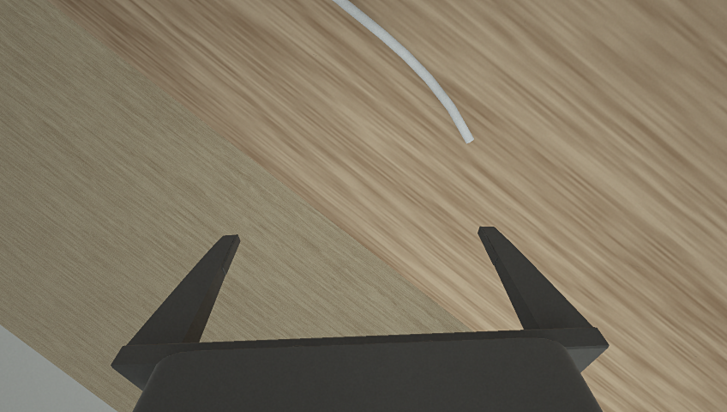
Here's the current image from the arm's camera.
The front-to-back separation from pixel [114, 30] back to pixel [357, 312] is 1309 mm.
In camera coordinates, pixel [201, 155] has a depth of 1456 mm.
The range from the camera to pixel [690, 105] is 179 mm.
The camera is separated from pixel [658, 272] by 222 mm.
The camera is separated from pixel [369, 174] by 256 mm.
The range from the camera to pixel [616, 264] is 228 mm.
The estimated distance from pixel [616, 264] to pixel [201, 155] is 1632 mm.
